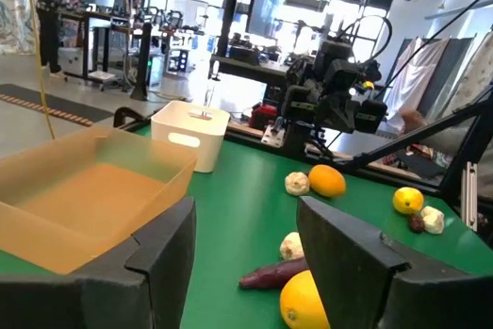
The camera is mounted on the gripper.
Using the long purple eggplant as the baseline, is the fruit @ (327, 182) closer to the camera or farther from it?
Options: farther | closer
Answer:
farther
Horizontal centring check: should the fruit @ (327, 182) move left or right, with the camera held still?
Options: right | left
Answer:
left
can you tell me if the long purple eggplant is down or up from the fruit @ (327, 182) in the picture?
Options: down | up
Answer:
down
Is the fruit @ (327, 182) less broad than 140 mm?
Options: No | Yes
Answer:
Yes
